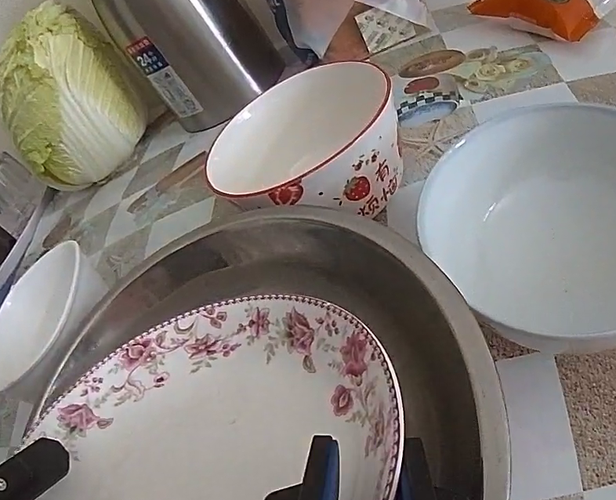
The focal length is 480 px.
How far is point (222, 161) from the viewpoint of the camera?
11.18 inches

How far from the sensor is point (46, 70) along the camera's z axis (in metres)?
0.399

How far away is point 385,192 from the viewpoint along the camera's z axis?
0.257 metres

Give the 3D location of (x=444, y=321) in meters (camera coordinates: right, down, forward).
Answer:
(0.041, 0.021, 0.140)

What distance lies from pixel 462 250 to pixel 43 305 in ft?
1.040

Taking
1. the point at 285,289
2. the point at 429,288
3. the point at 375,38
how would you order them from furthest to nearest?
the point at 375,38
the point at 285,289
the point at 429,288

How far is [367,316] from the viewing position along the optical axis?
0.579 ft

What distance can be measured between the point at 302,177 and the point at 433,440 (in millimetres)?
134

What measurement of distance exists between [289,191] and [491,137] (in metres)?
0.095

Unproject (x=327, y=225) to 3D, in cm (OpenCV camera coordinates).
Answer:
(0.8, -1.0, 19.4)

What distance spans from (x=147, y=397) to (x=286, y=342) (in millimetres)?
76

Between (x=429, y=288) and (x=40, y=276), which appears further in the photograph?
(x=40, y=276)

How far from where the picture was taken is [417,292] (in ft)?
0.505

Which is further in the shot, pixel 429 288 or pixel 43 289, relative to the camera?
pixel 43 289

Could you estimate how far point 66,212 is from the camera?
535 mm

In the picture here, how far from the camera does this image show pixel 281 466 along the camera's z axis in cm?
15.8

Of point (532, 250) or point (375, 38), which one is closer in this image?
point (532, 250)

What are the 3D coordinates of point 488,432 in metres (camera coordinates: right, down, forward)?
(0.047, 0.047, 0.112)

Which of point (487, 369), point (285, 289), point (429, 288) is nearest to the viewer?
point (487, 369)

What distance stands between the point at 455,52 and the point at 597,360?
27.7 cm

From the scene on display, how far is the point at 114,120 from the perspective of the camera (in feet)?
1.545

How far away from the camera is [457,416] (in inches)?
4.84

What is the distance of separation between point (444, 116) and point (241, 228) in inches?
6.51
